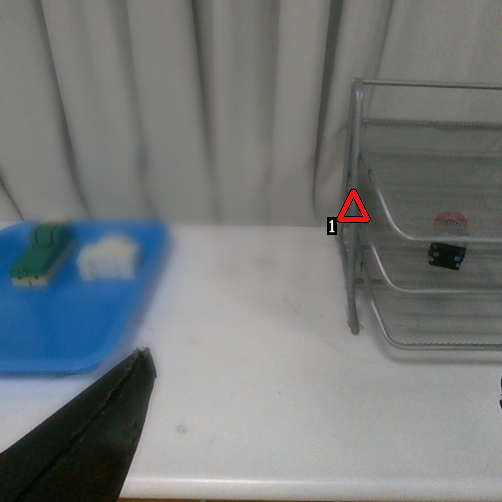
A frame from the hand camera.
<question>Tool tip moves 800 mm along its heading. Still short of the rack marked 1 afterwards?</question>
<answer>No.</answer>
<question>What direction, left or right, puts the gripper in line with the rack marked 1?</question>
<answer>right</answer>
